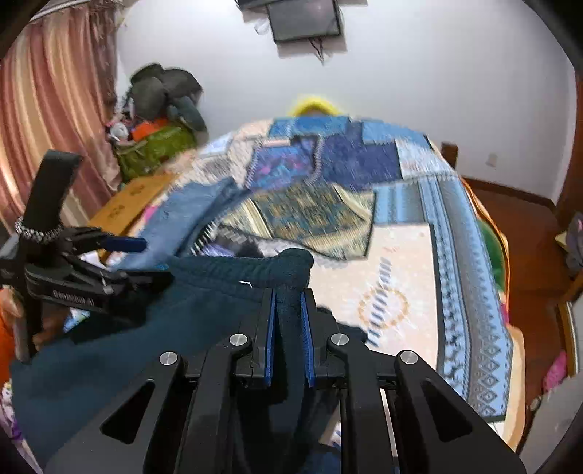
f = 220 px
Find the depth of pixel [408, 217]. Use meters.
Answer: 0.321 meters
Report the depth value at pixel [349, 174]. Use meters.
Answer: 0.486 meters
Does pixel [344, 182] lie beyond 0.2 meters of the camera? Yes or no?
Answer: Yes
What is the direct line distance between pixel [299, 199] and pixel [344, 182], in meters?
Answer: 0.141 meters
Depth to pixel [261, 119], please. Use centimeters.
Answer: 141.2 centimeters
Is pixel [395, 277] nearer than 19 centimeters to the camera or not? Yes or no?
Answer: No
